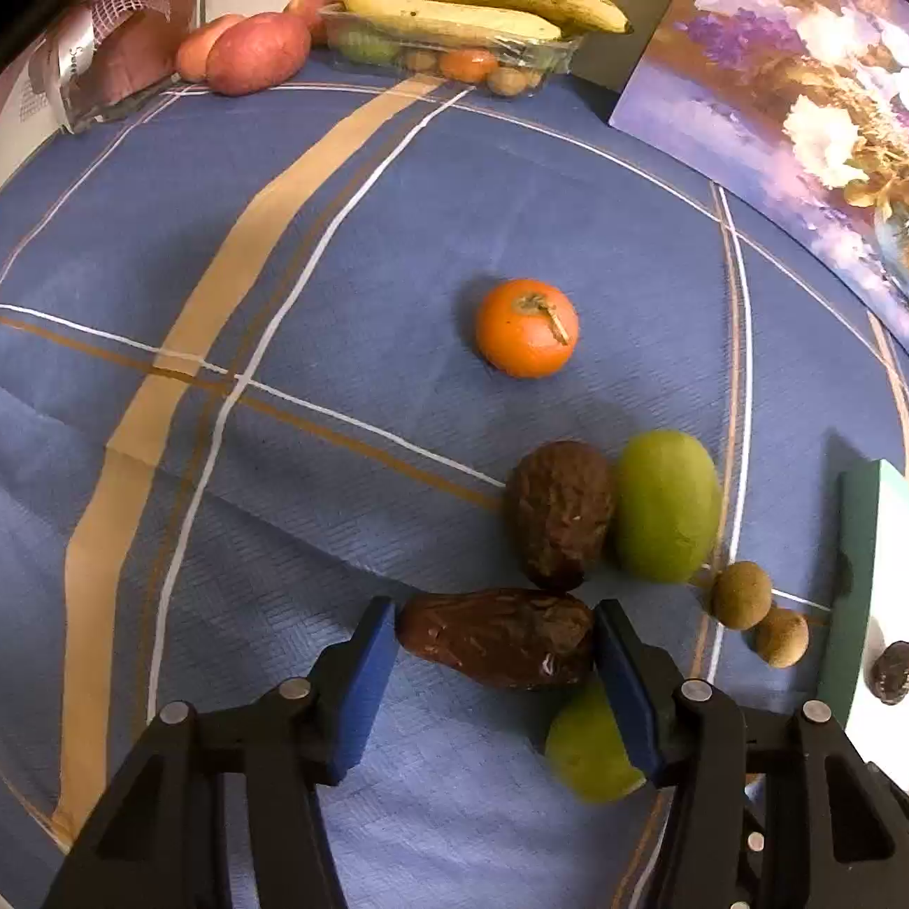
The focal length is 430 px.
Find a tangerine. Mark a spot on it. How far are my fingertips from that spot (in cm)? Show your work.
Where the fingertips would meet: at (488, 602), depth ≈ 13.1 cm
Tangerine: at (527, 326), depth ≈ 12.9 cm
Ahead = object depth - fingertip depth = 12.9 - 13.1 = -0.2 cm
Right of the fingertips ≈ 1.2 cm
Down from the fingertips ≈ -8.7 cm
Straight-line distance = √(ahead² + right² + down²) = √((-0.2)² + 1.2² + (-8.7)²) = 8.8 cm
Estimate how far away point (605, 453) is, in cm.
15.2
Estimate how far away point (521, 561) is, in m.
0.120
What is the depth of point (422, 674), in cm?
12.2
